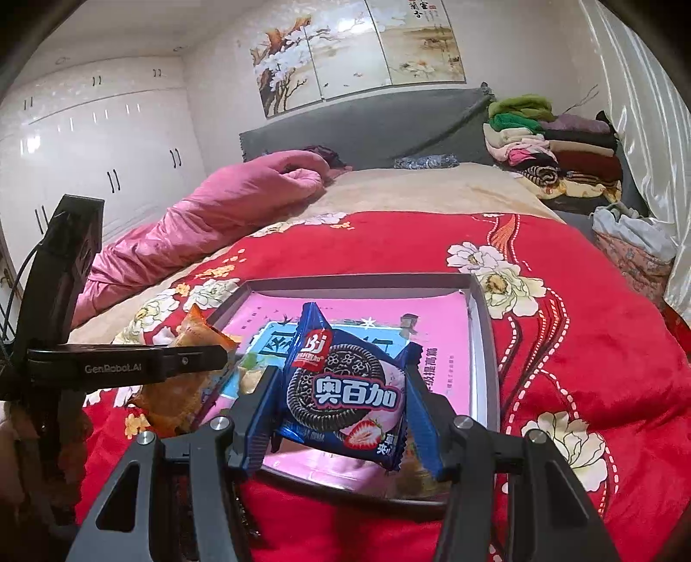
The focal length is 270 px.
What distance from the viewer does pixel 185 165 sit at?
86.39 inches

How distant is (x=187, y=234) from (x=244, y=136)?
2020 millimetres

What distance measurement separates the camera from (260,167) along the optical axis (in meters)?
0.765

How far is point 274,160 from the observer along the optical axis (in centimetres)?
105.4

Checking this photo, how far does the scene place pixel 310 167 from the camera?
1248 mm

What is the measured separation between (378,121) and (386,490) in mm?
2134

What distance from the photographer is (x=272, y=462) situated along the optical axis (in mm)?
162

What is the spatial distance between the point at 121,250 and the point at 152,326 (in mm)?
484

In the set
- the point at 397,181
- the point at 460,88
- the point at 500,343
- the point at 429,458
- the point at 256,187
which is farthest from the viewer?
the point at 460,88

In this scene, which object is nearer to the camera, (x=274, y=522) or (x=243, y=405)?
(x=243, y=405)

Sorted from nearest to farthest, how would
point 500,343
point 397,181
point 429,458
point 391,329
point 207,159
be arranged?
point 429,458
point 500,343
point 391,329
point 397,181
point 207,159

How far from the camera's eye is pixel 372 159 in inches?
69.87

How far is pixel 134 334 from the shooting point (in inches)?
13.57

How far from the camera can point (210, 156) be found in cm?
233.0

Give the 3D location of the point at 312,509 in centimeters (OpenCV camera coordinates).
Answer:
(-1.8, 12.4, 12.3)

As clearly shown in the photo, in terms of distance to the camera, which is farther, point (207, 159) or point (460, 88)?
point (207, 159)

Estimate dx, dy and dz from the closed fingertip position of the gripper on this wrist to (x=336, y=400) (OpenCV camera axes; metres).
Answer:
(-0.004, 0.002, -0.031)

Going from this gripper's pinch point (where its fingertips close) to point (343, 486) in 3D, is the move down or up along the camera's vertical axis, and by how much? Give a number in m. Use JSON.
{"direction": "down", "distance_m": 0.080}

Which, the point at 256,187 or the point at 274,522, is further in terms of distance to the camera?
the point at 256,187

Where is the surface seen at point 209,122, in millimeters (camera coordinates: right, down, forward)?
(-1450, -1960, 2117)

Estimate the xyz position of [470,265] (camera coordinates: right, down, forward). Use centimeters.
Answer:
(18.0, -5.3, 34.2)

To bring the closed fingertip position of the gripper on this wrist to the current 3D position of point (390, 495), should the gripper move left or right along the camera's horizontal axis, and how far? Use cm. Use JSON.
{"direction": "right", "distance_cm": 2.5}

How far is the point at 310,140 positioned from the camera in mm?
1871

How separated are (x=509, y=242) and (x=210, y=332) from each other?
453mm

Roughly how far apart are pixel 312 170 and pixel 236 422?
4.625 ft

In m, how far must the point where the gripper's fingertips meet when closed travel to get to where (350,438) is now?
0.040

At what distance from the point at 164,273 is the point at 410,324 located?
72.1 centimetres
